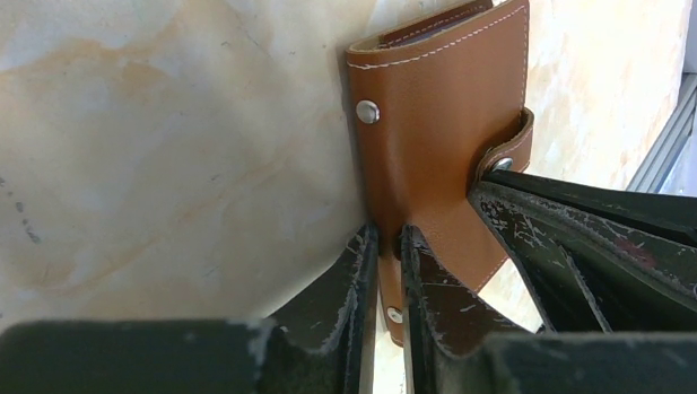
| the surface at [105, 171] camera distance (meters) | 0.09 |
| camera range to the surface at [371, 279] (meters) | 0.13 |
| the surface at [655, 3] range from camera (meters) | 0.33 |
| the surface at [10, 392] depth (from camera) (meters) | 0.03 |
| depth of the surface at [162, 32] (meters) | 0.09 |
